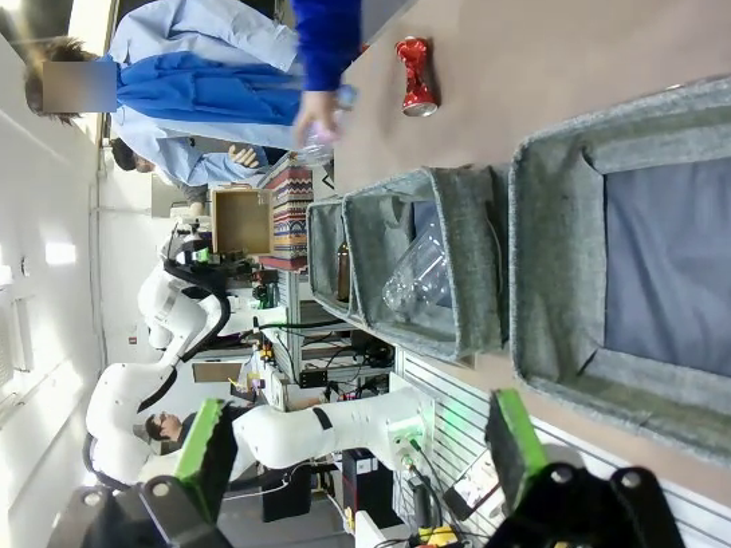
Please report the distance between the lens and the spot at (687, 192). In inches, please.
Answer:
The camera is 12.4in from the spot at (687, 192).
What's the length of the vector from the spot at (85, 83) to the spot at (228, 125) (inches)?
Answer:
Just about 16.4in.
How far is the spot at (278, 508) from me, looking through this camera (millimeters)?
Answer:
Around 2864mm.
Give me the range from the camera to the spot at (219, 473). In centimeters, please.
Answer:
That's 12.0cm.
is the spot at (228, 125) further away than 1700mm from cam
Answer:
nope
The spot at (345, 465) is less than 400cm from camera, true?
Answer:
yep
